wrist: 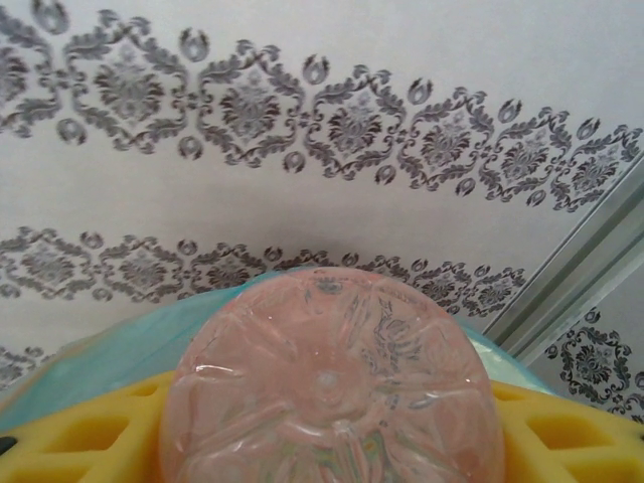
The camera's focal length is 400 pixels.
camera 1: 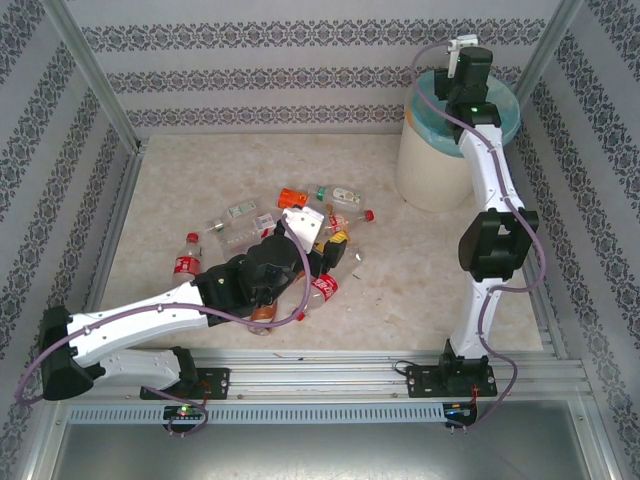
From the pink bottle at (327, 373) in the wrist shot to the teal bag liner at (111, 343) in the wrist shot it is 0.09 m.
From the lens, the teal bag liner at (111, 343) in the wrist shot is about 0.13 m away.
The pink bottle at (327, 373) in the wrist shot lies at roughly 0.07 m from the camera.
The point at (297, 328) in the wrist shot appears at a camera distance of 0.08 m.
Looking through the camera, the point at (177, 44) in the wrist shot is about 0.18 m away.
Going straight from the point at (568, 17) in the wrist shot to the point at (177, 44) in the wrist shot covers 0.20 m.
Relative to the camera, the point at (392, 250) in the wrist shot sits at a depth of 0.30 m.
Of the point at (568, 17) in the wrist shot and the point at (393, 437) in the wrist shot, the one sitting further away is the point at (568, 17) in the wrist shot.
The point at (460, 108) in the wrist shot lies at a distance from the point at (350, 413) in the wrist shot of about 0.21 m.
